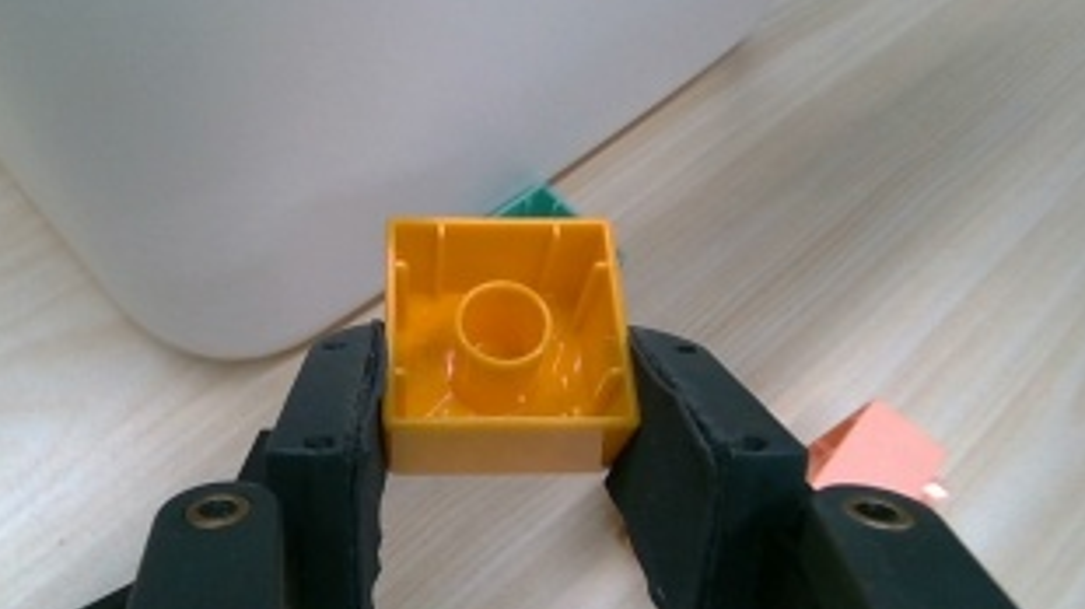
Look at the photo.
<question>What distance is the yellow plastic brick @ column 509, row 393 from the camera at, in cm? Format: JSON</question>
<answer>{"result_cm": 9.3}</answer>
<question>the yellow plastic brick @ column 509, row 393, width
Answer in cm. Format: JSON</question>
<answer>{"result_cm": 2.9}</answer>
